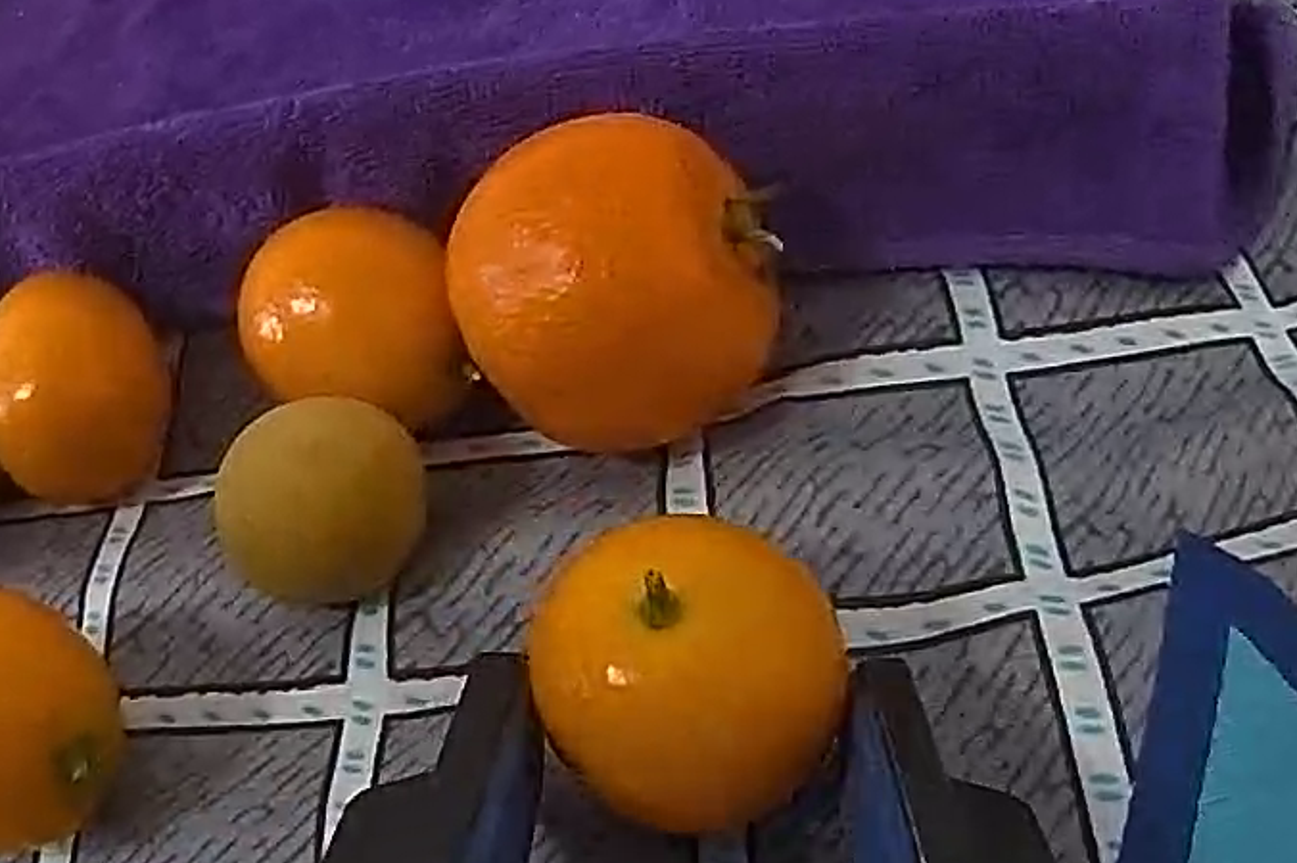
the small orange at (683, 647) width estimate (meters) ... 0.031
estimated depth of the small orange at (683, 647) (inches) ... 4.1
